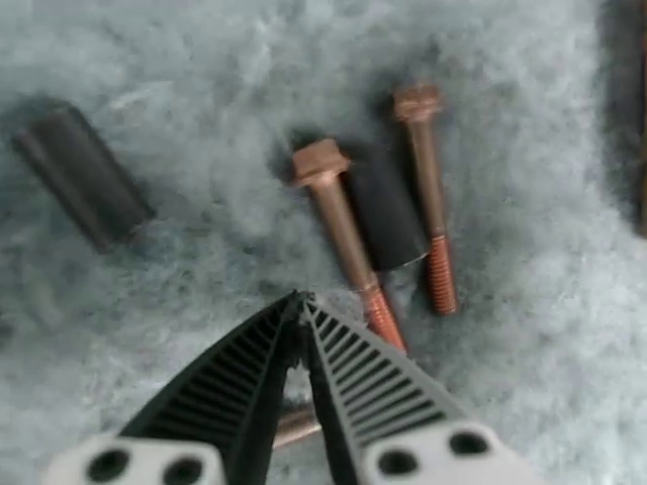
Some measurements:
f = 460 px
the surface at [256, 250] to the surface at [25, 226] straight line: 2.5 inches
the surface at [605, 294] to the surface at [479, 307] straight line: 2.1 inches
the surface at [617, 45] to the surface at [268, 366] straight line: 6.9 inches
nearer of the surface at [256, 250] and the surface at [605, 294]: the surface at [256, 250]
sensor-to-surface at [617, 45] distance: 6.8 inches
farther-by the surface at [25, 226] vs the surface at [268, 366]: 0.9 inches
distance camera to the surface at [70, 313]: 5.0 inches
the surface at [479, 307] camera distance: 6.2 inches
